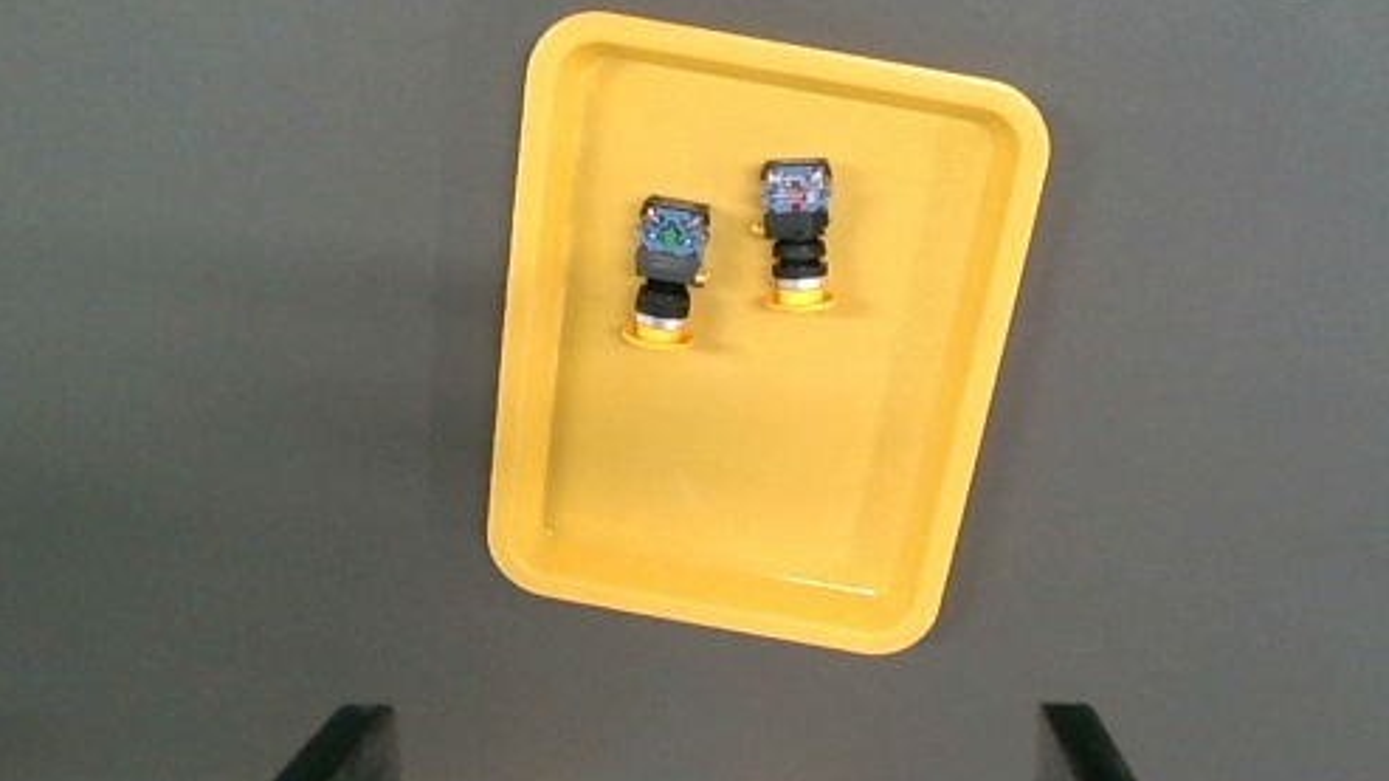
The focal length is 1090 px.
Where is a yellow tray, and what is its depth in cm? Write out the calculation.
Pixel: (764, 480)
Endpoints: (699, 621), (799, 49)
Span in the image = sqrt((799 - 699)^2 + (621 - 49)^2) = 581 px
Real span ≈ 33.3 cm
Depth = focal length * real span / span in the image = 1090 * 33.3 / 581 = 62.5 cm
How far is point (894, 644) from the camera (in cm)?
64.2
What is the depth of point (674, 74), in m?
0.57
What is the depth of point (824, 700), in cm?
69.0
